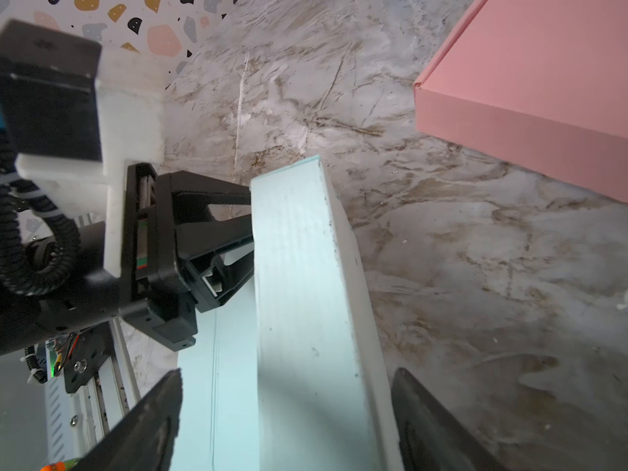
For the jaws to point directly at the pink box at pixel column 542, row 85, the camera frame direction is up.
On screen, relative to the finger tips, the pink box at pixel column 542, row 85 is higher.
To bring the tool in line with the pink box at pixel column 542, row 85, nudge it right.
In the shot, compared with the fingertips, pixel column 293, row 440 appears lower.
